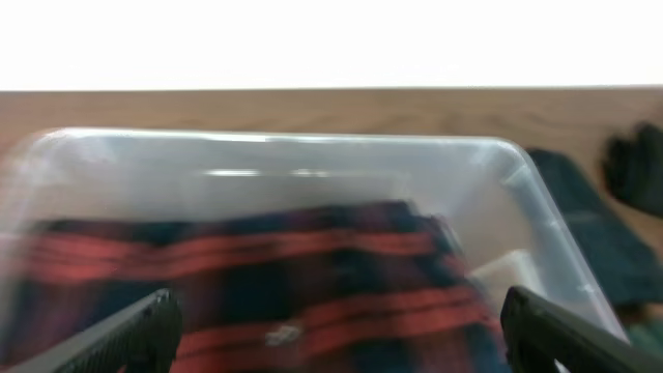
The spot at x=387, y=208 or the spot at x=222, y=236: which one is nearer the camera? spot at x=222, y=236
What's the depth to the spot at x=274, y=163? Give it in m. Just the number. 0.283
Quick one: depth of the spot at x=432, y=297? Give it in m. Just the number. 0.218
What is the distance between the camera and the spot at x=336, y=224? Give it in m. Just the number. 0.276
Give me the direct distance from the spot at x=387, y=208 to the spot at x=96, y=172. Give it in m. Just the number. 0.241
